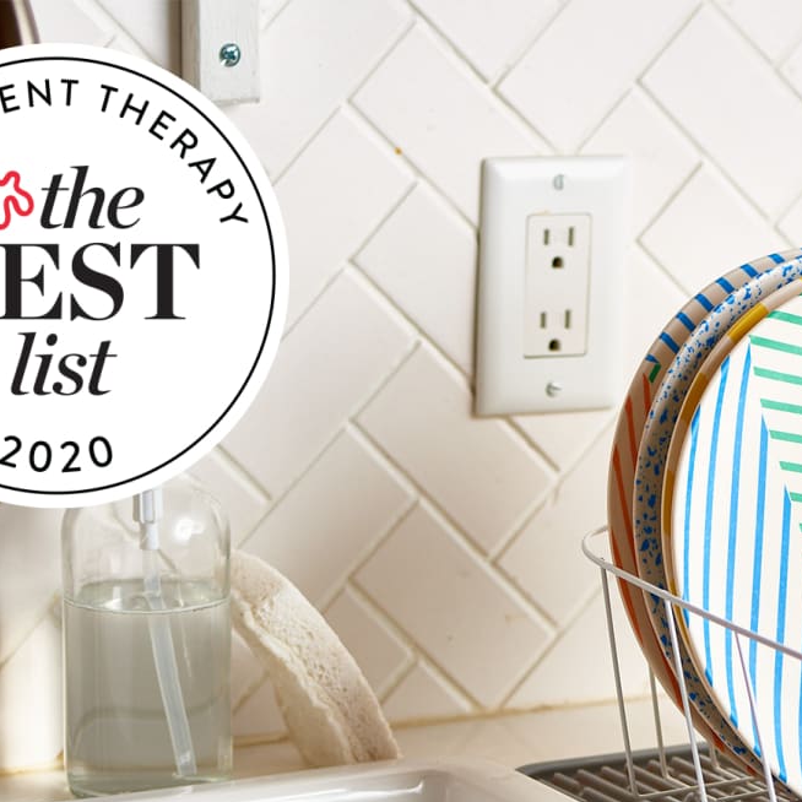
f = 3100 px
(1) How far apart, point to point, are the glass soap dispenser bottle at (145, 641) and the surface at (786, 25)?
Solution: 43.7 centimeters
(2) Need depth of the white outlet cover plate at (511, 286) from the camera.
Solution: 145.5 centimeters
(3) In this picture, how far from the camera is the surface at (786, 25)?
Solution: 149.7 centimeters
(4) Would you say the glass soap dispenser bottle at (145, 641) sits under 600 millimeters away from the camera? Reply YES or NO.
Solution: NO
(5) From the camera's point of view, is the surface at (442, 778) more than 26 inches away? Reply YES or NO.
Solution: YES
